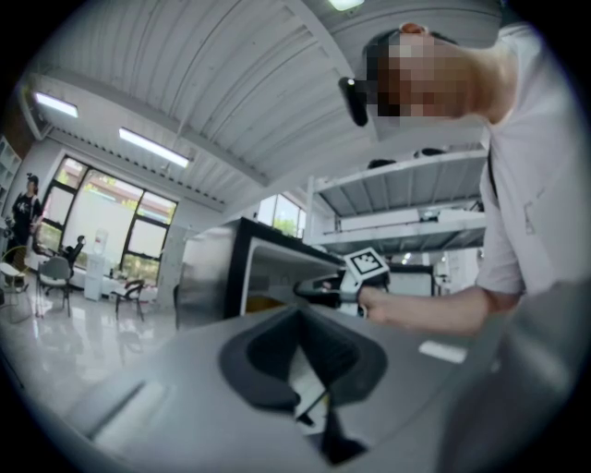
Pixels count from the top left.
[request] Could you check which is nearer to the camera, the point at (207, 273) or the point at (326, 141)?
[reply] the point at (207, 273)
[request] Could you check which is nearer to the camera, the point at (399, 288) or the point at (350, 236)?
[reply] the point at (399, 288)
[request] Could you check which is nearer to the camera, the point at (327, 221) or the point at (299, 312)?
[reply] the point at (299, 312)
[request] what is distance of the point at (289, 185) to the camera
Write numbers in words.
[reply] two hundred twenty-six centimetres
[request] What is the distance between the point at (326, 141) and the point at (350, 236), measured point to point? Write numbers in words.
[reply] one hundred fifty-four centimetres
